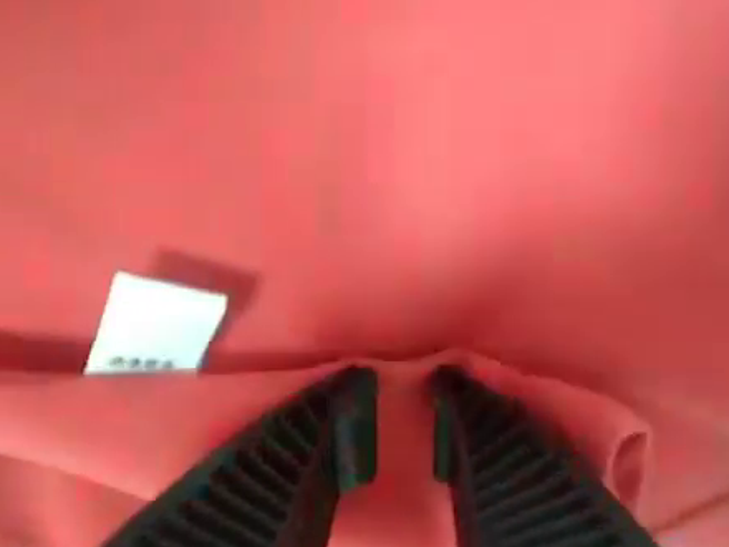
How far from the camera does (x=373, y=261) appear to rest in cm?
12.2

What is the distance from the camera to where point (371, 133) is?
114mm

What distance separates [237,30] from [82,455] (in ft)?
0.233

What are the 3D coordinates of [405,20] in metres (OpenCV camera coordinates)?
(0.006, -0.037, 0.109)

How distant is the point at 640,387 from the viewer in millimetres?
131

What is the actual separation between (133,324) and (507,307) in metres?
0.061

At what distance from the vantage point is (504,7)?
10.8cm

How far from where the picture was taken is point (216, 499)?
9.6cm

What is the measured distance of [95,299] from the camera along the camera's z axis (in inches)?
4.83

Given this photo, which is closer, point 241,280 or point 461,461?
point 461,461

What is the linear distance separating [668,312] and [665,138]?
0.031 meters

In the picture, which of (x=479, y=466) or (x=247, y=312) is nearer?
(x=479, y=466)

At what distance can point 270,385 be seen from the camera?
0.128m

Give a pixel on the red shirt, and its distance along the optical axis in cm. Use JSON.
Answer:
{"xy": [411, 98], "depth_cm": 11.3}

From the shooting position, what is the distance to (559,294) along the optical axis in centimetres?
12.5

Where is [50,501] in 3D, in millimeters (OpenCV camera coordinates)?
(-55, 40, 136)

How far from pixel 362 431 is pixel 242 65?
0.059 m
